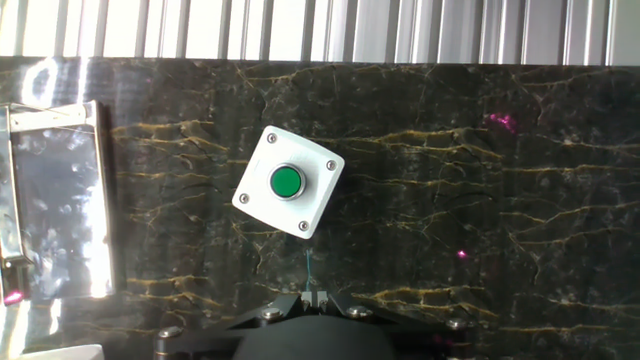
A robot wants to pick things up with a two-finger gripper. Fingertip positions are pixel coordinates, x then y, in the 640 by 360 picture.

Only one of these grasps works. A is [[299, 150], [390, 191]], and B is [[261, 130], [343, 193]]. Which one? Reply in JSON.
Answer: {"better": "B", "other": "finger_hits_object"}

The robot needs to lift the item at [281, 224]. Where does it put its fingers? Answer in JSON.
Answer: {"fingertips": [[241, 159], [340, 206]]}

